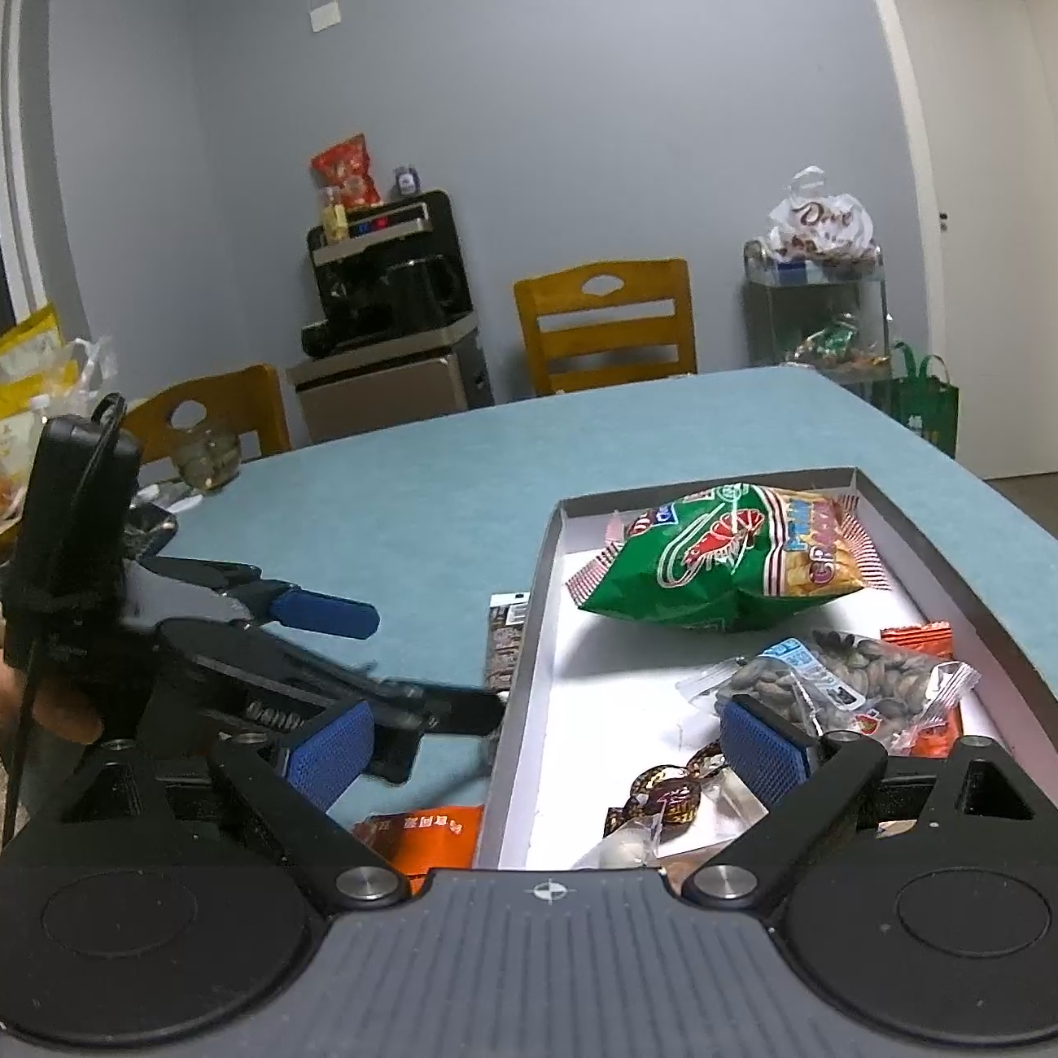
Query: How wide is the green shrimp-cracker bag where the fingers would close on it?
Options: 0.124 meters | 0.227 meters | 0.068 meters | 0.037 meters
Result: 0.068 meters
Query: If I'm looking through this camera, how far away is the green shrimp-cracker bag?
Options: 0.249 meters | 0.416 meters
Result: 0.249 meters
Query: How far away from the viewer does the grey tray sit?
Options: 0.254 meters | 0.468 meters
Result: 0.254 meters
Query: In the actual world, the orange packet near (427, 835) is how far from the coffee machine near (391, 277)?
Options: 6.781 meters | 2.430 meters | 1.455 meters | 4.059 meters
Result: 1.455 meters
